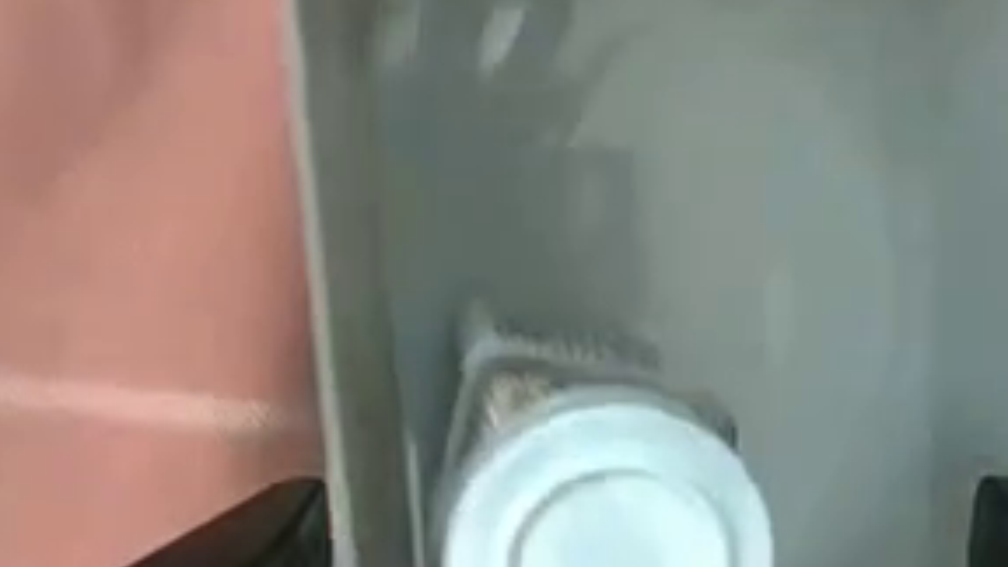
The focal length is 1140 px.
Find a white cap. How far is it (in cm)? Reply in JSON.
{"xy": [607, 540], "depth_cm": 16.0}
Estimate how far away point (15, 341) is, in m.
0.23
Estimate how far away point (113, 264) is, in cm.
22.9
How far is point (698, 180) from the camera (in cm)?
25.1
